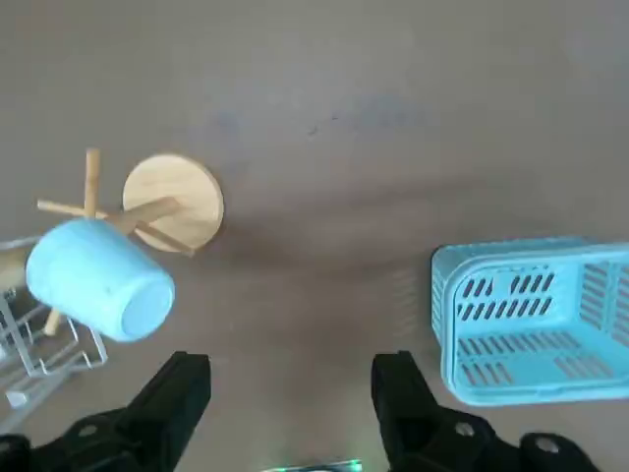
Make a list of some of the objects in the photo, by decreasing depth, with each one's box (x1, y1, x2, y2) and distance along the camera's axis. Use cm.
1. white wire dish rack: [0, 289, 107, 435]; 64.4 cm
2. blue plastic basket: [431, 238, 629, 406]; 61.4 cm
3. light blue cup: [27, 219, 175, 342]; 26.3 cm

